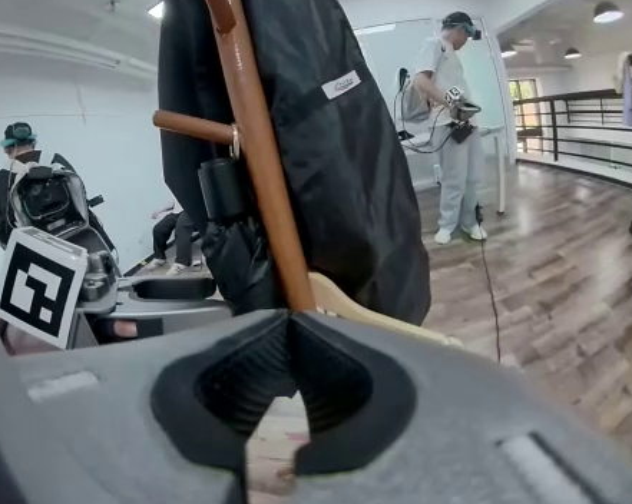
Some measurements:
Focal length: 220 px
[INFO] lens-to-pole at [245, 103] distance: 14.9 centimeters
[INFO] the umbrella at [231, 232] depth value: 18.5 centimeters
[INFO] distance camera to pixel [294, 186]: 18.5 centimeters
